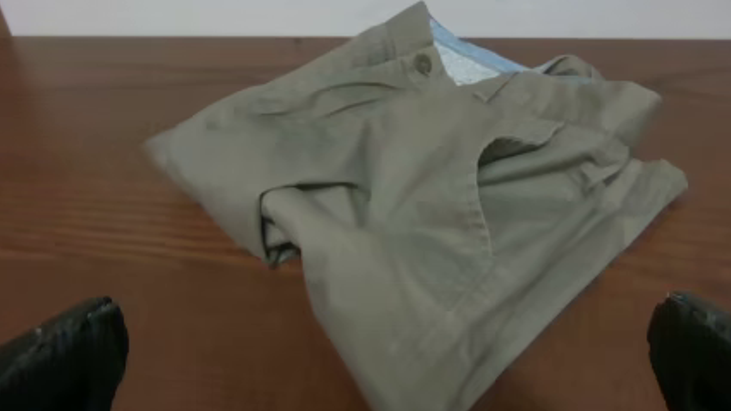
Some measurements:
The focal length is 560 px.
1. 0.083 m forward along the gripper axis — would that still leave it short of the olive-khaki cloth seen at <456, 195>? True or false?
True
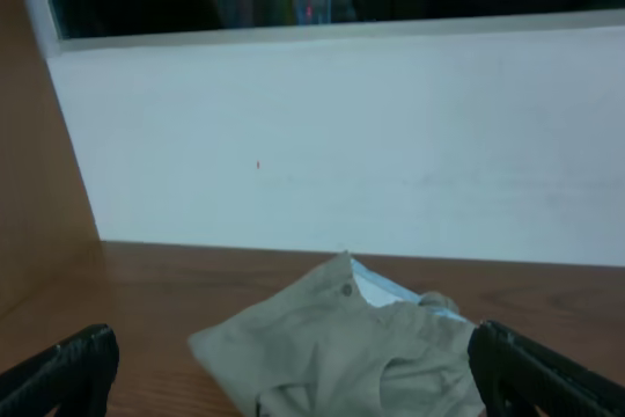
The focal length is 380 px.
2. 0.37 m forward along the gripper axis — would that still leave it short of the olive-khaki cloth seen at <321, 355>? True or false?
False
